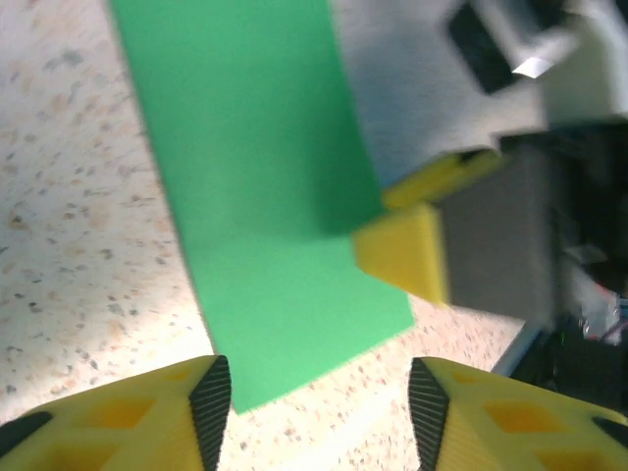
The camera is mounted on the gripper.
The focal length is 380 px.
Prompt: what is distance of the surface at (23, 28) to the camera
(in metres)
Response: 0.108 m.

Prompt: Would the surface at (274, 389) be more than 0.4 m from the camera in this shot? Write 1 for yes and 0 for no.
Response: 0

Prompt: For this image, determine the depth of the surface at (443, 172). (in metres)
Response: 0.179 m.

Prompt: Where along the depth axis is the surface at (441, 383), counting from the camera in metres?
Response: 0.074 m.

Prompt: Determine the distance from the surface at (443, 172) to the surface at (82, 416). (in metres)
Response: 0.164 m.

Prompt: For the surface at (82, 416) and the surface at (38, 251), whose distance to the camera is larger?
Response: The surface at (38, 251).

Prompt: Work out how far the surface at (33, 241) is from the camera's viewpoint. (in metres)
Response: 0.109 m.

